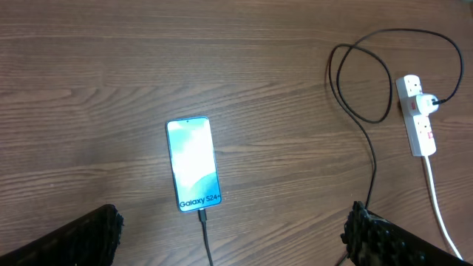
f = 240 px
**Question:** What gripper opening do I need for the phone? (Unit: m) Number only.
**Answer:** 0.076

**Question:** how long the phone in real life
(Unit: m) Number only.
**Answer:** 0.157

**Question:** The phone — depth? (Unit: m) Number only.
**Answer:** 0.423

